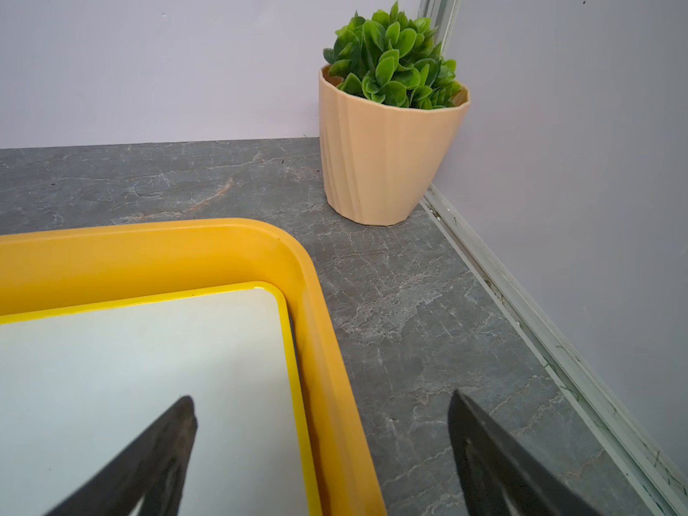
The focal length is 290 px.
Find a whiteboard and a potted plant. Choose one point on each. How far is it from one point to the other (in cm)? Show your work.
Whiteboard: at (31, 398), depth ~ 14.3 cm
Potted plant: at (366, 115), depth ~ 23.0 cm
Gap across the image ~ 24.7 cm
Depth gap = 23.0 - 14.3 = 8.7 cm
Total distance = sqrt(gap across the image**2 + depth gap**2) = sqrt(24.7**2 + 8.7**2) = 26.2 cm
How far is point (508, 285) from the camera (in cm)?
28.2
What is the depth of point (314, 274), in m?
0.166
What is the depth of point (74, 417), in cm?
14.1
